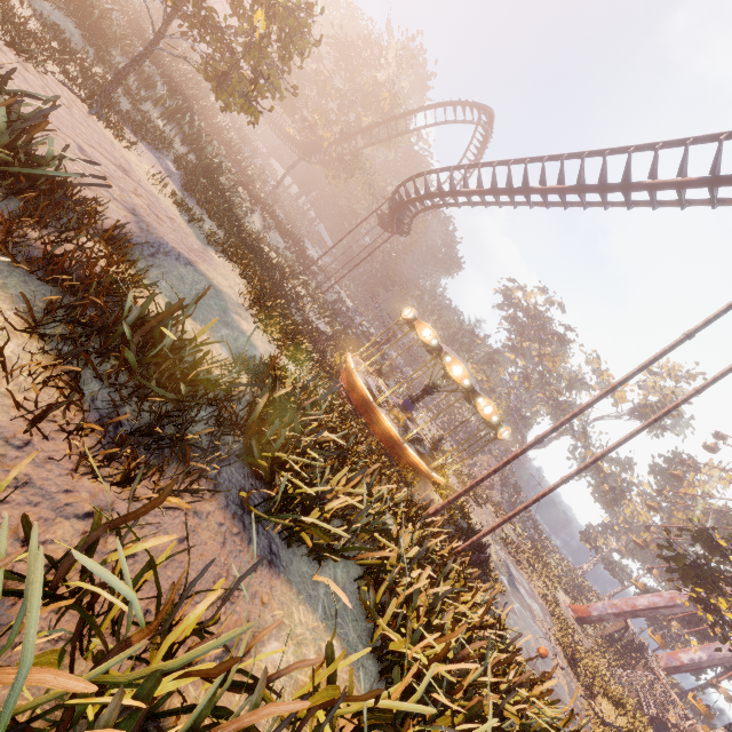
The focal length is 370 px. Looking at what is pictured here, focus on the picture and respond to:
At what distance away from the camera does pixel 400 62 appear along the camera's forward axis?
40.5 m

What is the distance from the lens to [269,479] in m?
5.05

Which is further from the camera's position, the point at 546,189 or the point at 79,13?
the point at 546,189

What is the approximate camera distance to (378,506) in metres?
6.96

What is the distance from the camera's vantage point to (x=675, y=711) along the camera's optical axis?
2839 centimetres

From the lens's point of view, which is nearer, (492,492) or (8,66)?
(8,66)

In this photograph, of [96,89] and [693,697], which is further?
[693,697]

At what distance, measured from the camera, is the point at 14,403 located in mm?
2883

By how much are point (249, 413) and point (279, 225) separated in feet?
112

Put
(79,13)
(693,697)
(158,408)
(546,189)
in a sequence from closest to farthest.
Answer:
(158,408), (79,13), (546,189), (693,697)

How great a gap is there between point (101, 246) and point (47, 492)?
4358 millimetres

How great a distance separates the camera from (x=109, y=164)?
322 inches

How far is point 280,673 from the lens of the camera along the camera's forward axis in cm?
263

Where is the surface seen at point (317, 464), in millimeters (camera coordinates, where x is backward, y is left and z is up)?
(-5062, 672, -1368)

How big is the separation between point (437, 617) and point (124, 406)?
17.5ft

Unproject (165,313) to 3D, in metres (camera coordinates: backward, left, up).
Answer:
(-4.05, 2.22, 0.58)

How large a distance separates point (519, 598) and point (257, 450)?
25408mm

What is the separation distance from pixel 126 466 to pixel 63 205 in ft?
14.6

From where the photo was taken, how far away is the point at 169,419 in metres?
3.99

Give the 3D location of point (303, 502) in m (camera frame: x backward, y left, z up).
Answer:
(-5.10, 0.87, -1.90)

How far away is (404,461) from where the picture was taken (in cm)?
1561

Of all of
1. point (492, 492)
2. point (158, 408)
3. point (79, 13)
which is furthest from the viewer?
point (492, 492)

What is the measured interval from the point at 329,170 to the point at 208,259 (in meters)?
42.7
